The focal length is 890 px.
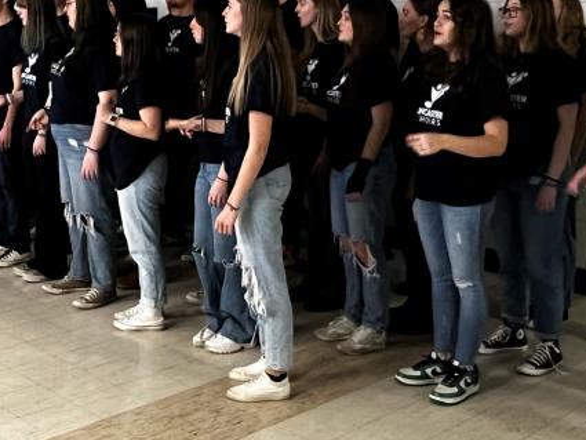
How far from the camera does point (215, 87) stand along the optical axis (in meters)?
3.78

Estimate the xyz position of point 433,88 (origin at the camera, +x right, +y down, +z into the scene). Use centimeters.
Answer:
(55, -52, 354)

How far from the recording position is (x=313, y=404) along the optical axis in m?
3.69

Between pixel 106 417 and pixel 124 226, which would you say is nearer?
pixel 106 417

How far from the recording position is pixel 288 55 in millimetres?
3390

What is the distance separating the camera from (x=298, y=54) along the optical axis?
14.6ft

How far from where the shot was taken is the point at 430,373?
387 cm

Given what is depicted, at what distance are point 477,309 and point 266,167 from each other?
39.8 inches

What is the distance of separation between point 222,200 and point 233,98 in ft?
1.54

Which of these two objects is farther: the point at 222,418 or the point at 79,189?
the point at 79,189

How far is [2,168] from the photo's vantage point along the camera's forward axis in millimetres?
5412

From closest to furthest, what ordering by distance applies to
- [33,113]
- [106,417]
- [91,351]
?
[106,417] < [91,351] < [33,113]

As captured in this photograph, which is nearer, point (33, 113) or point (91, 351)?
point (91, 351)

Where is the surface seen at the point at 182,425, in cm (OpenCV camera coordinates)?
(-42, 77, 344)

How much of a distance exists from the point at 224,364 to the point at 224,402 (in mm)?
405

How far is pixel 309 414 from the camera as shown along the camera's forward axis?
3.59 metres

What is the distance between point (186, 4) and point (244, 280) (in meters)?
2.07

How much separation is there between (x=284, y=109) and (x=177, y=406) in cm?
126

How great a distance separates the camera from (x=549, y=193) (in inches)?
156

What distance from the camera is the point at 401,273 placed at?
19.3 ft

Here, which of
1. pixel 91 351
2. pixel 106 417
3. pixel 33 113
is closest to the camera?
pixel 106 417

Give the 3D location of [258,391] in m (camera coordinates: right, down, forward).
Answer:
(-0.15, 0.68, 3.65)

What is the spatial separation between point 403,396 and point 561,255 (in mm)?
1004
